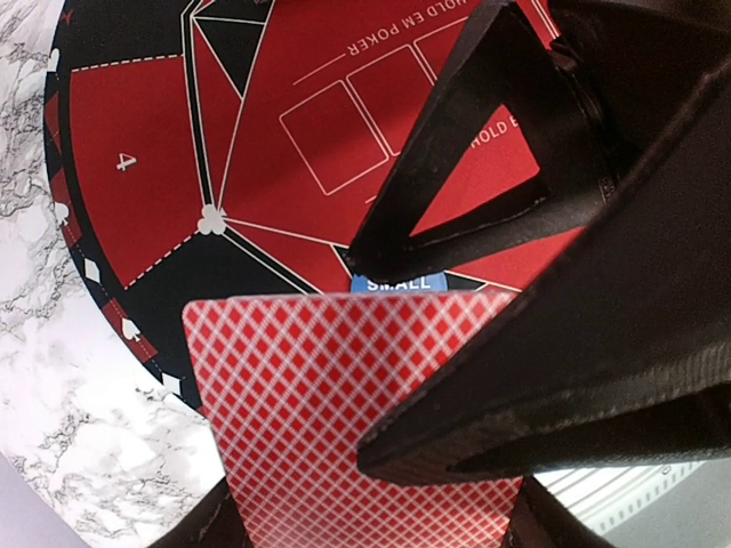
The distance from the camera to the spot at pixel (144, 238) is 18 centimeters.
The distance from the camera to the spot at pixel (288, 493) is 7 centimeters.
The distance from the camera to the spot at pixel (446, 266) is 11 centimeters.
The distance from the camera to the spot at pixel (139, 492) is 24 centimeters.
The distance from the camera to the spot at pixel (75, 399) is 22 centimeters.
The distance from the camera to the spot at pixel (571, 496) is 25 centimeters.
